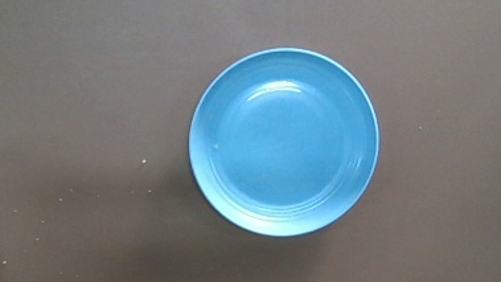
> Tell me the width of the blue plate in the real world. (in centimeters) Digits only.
19.8
